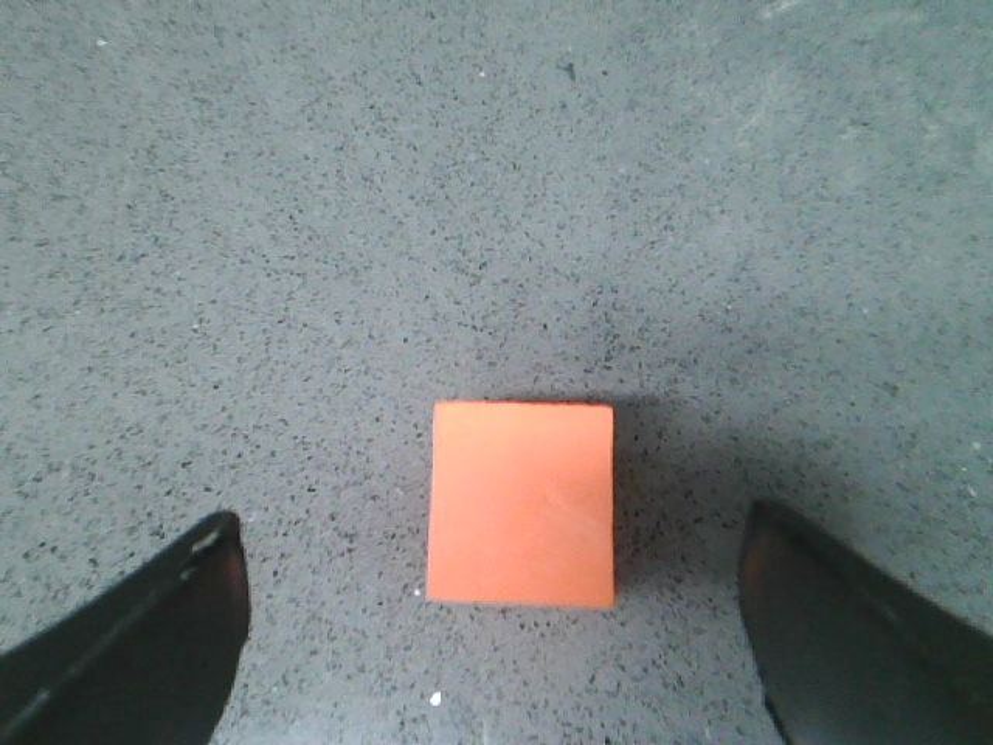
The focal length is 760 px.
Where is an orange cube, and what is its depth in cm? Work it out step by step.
Location: (522, 485)
Edge pixels: (520, 602), (526, 402)
Span in pixels = √((526 - 520)² + (602 - 402)²) = 200 px
True span ≈ 6.3 cm
Depth = focal length × true span / span in pixels = 760 × 6.3 / 200 = 23.9 cm
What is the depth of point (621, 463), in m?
0.306
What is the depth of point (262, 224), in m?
0.346
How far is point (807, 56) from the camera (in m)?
0.364
